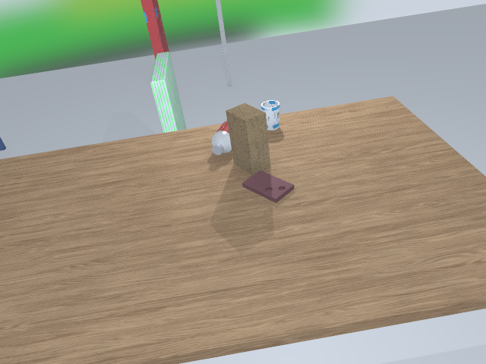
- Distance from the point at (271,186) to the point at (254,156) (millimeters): 92
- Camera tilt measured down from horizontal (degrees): 35
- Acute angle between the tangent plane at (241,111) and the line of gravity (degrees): 90
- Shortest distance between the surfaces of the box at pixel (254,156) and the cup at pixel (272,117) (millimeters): 139
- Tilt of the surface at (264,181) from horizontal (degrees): 0
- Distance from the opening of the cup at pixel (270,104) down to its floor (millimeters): 70
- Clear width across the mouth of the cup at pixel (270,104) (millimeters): 47
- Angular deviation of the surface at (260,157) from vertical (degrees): 0
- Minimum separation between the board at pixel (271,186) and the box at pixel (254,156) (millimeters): 6
